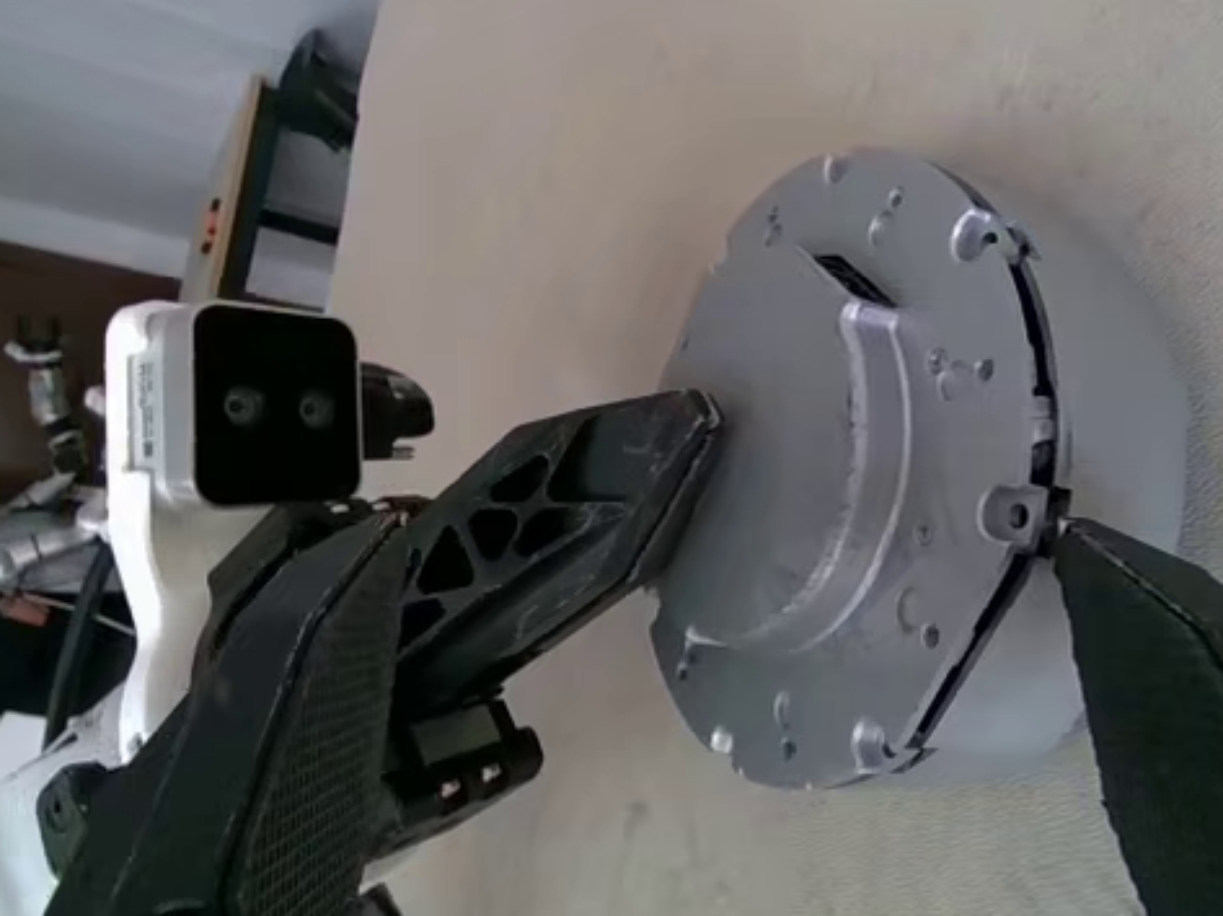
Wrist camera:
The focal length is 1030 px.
How wide is the round grey metal housing at (929, 363), so I know how far to open the claw in metres?
0.061 metres

Report the depth value at the round grey metal housing at (929, 363). Report lengths in metres.
0.127 metres

